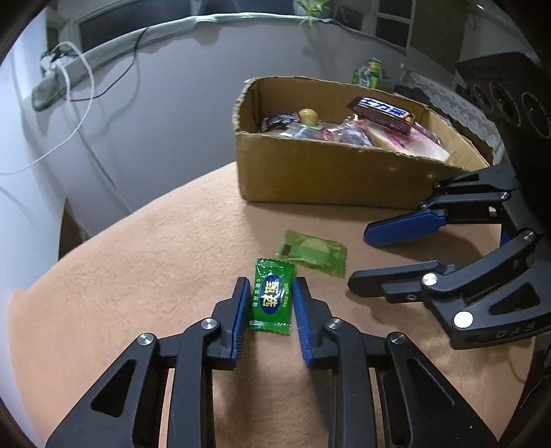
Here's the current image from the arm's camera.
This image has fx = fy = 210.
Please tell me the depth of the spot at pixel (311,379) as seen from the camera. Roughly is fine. ~93mm
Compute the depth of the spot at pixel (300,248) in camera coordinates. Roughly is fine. ~139mm
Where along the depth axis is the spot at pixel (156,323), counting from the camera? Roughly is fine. ~107mm
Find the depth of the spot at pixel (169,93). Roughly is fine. ~399mm
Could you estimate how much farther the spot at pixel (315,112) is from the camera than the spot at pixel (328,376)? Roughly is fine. ~132mm
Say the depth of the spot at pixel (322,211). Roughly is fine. ~164mm
